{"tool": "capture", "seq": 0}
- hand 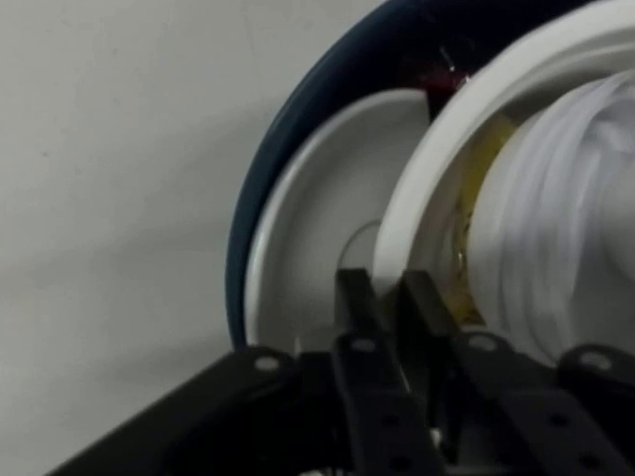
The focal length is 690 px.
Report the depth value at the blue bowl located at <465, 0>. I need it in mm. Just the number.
190
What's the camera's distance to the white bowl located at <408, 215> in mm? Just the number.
167
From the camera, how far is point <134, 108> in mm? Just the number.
224
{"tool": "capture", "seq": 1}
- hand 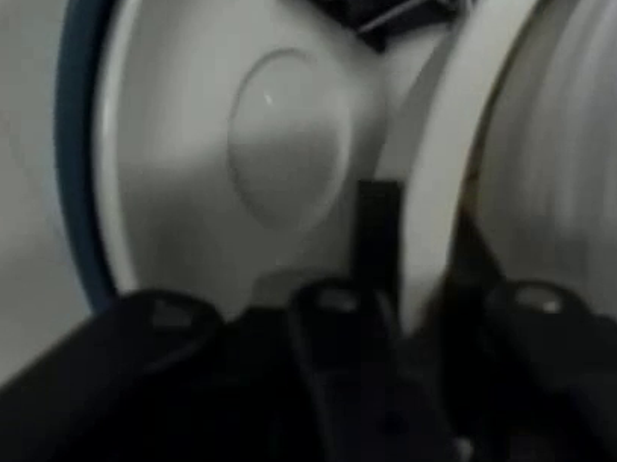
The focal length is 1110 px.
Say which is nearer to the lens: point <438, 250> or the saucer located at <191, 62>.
point <438, 250>
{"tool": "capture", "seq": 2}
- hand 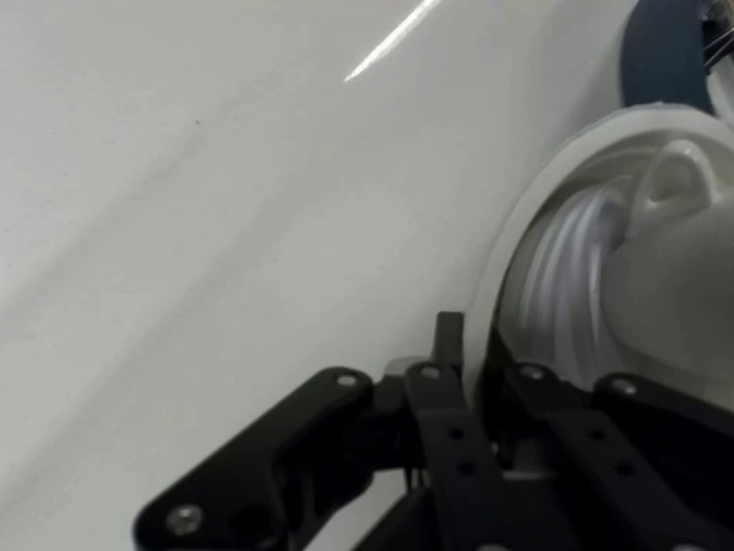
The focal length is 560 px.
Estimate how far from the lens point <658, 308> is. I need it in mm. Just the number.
159
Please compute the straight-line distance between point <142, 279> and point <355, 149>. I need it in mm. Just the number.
105
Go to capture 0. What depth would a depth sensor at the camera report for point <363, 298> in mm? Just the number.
152
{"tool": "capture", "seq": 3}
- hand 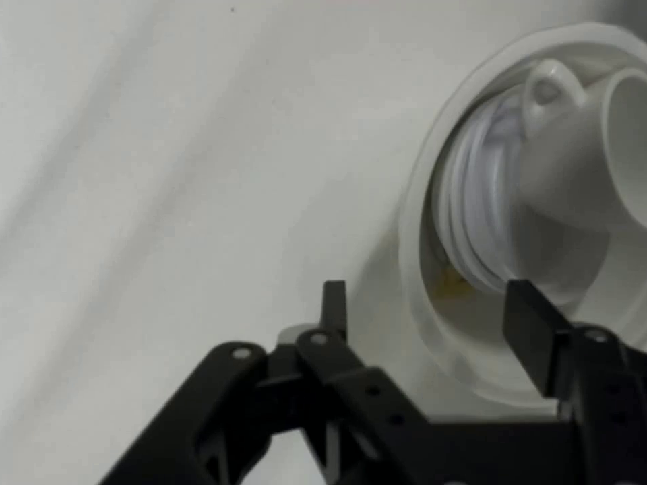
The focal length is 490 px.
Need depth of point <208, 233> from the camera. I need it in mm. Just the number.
198
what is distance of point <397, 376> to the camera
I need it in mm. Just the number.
240
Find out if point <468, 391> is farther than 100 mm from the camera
Yes.
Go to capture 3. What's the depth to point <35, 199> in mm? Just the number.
177
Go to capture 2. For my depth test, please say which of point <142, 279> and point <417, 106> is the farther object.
point <417, 106>
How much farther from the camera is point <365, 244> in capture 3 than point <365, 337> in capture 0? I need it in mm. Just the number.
91
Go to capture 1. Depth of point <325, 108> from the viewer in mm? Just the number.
234
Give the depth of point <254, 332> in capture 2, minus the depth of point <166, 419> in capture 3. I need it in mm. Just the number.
134
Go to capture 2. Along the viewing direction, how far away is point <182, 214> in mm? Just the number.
215
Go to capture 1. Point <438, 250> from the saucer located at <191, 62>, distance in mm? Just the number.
89
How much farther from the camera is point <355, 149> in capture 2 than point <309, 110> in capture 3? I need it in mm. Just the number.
46
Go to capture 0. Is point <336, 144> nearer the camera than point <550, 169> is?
No.
